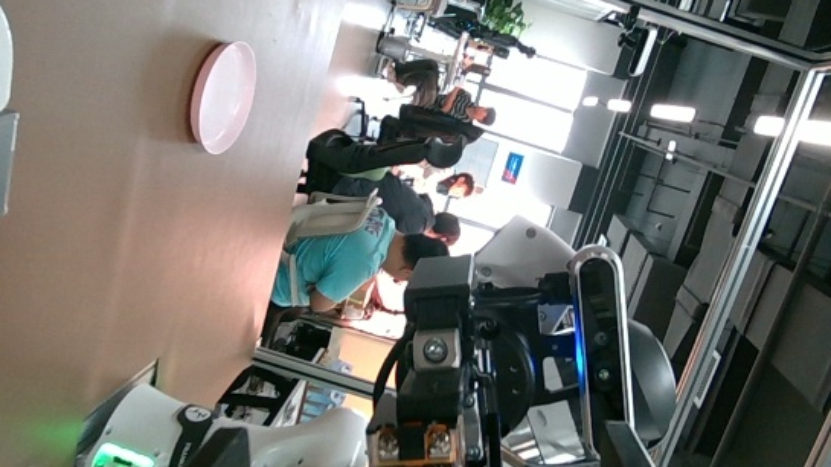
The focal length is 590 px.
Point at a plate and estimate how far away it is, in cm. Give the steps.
Location: (223, 96)
Edges: (211, 153), (233, 44)
Apparent size = sqrt((233 - 211)^2 + (153 - 44)^2) = 111 px
Actual size ≈ 17.9 cm
Depth = focal length * actual size / apparent size = 590 * 17.9 / 111 = 95.1 cm
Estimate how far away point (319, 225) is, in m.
2.16
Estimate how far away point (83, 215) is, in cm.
68.5
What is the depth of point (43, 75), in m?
0.56
